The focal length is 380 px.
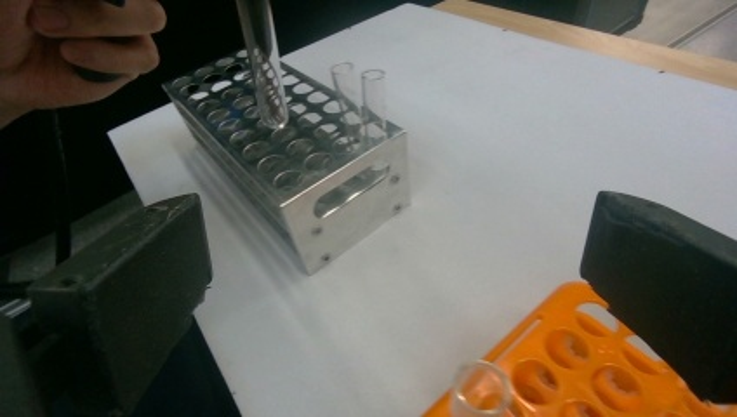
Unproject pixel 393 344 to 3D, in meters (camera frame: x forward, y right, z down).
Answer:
(0.231, 0.016, 0.083)

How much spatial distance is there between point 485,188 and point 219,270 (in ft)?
0.729

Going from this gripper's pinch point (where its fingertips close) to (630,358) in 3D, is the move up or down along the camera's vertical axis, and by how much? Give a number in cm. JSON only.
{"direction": "down", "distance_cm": 5.7}

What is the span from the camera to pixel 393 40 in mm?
534

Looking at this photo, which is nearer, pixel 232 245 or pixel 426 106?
pixel 232 245

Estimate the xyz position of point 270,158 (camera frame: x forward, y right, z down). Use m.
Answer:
(0.260, -0.067, -0.035)

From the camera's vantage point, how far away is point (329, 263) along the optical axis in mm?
280

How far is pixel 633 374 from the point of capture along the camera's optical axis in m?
0.157

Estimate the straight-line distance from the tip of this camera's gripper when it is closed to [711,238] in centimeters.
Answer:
7.0

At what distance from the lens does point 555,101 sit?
1.252 ft

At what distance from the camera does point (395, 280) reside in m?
0.263

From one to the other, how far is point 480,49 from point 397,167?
0.300 m

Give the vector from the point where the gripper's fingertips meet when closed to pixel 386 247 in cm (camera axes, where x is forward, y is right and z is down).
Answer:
(17.1, 0.6, 2.0)

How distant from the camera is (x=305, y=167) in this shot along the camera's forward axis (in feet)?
0.806

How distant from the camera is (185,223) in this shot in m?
0.075

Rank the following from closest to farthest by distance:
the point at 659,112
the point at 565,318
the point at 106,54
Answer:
the point at 565,318 → the point at 106,54 → the point at 659,112

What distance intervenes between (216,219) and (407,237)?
169 millimetres

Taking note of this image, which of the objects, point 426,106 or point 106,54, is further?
point 426,106

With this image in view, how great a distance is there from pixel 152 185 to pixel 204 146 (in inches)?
2.67

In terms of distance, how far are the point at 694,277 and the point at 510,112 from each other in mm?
348

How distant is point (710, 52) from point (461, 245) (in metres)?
2.103

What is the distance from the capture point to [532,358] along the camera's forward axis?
0.168 metres

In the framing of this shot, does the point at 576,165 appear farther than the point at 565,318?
Yes

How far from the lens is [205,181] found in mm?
370

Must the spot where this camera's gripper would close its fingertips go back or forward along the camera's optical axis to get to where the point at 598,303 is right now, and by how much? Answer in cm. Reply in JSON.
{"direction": "forward", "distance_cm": 7.0}

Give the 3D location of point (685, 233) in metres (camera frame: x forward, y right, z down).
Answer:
(0.064, 0.055, 0.004)

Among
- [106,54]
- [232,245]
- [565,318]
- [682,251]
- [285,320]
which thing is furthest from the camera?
[232,245]
